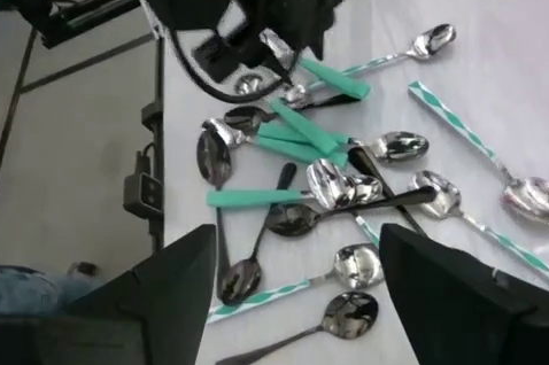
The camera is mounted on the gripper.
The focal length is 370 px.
Operator: gripper to the teal handle at x=227, y=199: go left or go right?
Robot: left
Operator: How much space is there between your fingertips and the spoon at x=445, y=208? A rough figure will do.
Robot: 288 millimeters
Operator: Suppose you drive the end effector forward by 200 millimeters. Would you still come up short of the teal handle at x=227, y=199? Reply YES or NO.
Robot: YES
